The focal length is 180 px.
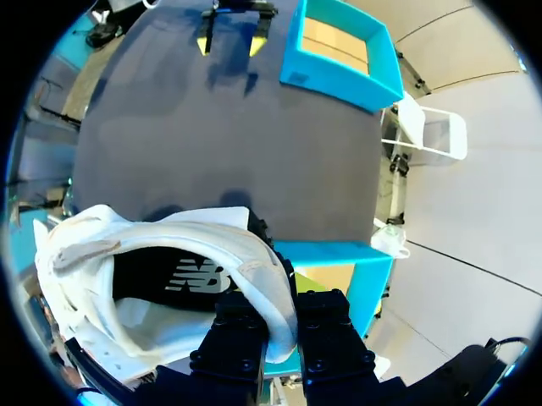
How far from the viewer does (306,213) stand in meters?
0.44

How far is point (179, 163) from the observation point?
0.35m

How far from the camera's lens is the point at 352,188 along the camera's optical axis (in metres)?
0.46

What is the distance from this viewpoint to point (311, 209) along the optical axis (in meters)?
0.44

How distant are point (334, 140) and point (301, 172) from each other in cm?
13.1

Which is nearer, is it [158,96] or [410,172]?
[158,96]

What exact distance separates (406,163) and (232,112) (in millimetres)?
1617

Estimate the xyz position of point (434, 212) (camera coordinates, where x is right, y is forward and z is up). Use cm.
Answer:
(122.4, 105.7, -3.8)

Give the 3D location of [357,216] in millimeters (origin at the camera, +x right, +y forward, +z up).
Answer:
(213, 480, -23)

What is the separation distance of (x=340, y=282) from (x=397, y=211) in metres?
1.41

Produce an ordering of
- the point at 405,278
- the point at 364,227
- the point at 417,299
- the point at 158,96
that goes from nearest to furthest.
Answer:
1. the point at 158,96
2. the point at 364,227
3. the point at 417,299
4. the point at 405,278

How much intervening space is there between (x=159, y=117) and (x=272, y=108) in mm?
283

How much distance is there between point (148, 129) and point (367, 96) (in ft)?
1.84

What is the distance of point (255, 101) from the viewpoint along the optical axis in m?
0.37

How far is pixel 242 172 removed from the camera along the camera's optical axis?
15.29 inches

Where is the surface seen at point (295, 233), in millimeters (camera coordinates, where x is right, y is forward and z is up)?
(32, 439, -64)

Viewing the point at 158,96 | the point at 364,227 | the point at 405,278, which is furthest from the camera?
the point at 405,278

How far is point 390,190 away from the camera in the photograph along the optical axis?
4.835 feet

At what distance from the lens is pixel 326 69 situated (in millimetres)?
293

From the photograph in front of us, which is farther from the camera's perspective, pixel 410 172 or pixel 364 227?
pixel 410 172

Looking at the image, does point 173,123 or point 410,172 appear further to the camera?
point 410,172

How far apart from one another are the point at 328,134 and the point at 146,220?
0.51 metres

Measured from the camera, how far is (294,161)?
413mm
